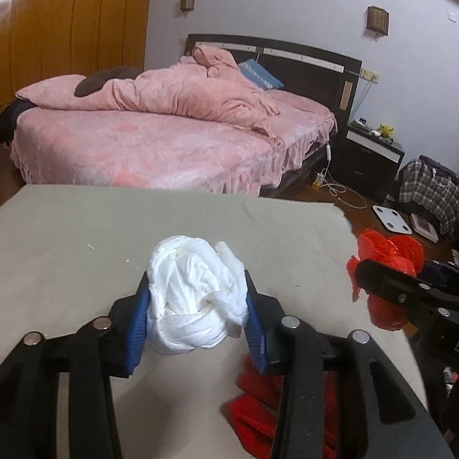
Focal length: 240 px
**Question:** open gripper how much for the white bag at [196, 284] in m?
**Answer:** About 0.04 metres across.

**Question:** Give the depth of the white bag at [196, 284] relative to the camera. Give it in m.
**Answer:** The camera is 0.10 metres from the white bag at [196, 284].

